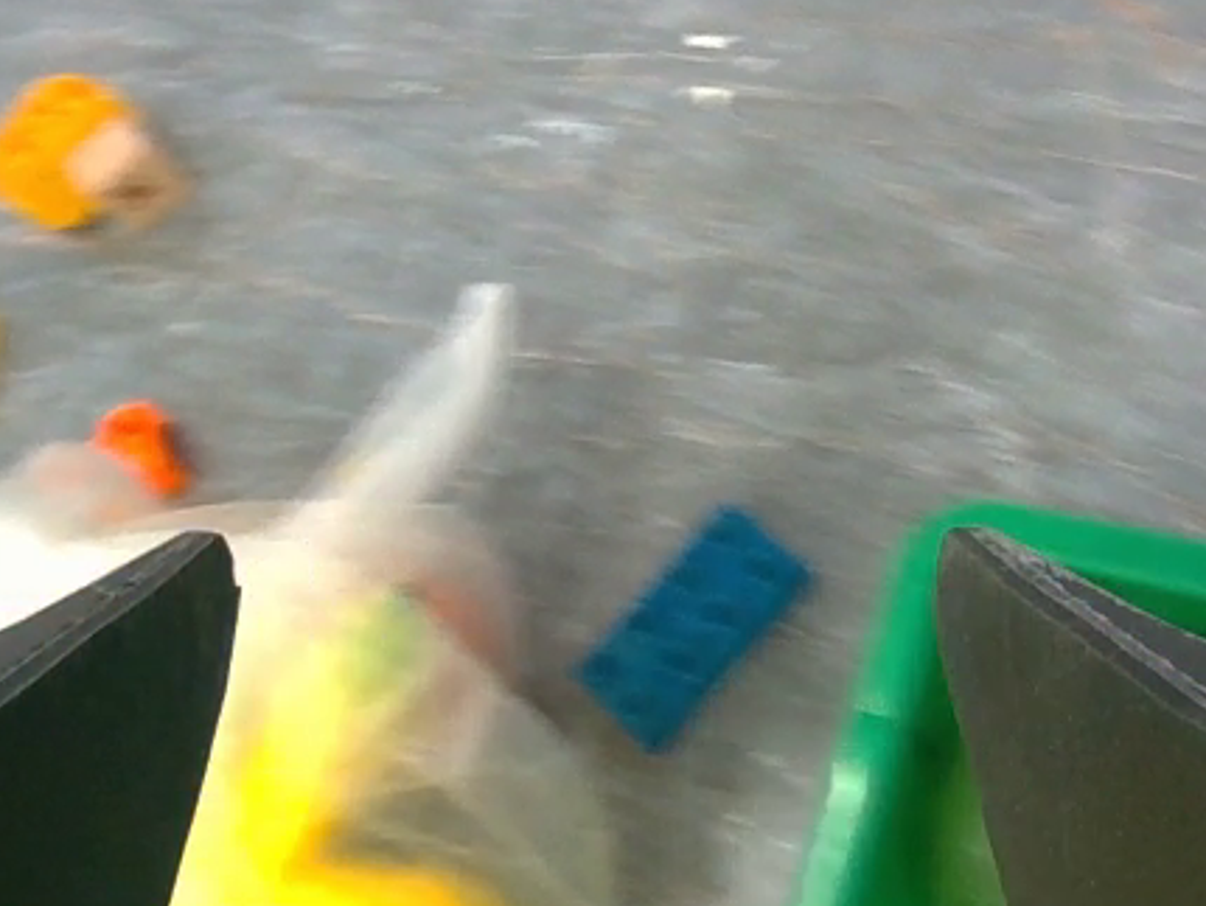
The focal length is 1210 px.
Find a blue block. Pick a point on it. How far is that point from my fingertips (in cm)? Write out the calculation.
Where the fingertips would meet: pixel (584, 553), depth: about 14.9 cm
Blue block: pixel (694, 621), depth: about 32.3 cm
Ahead = object depth - fingertip depth = 32.3 - 14.9 = 17.4 cm
Right of the fingertips: about 2.8 cm
Down from the fingertips: about 3.8 cm
Straight-line distance = sqrt(ahead^2 + right^2 + down^2) = sqrt(17.4^2 + 2.8^2 + 3.8^2) = 18.0 cm
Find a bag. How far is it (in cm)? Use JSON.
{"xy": [340, 862], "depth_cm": 25.5}
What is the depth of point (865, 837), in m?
0.23
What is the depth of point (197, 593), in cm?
13.4
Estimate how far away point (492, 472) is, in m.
0.38
